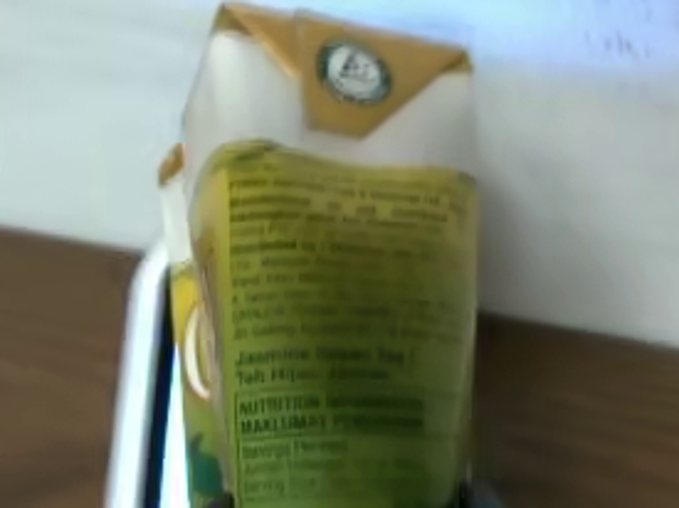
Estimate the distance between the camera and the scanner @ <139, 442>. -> 195mm.
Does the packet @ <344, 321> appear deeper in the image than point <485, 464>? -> No.
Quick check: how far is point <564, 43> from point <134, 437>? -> 153mm.
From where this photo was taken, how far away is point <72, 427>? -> 274mm.
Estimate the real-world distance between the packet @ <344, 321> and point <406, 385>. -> 9mm.
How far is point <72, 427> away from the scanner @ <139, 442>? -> 91mm.
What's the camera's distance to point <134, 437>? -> 196mm.
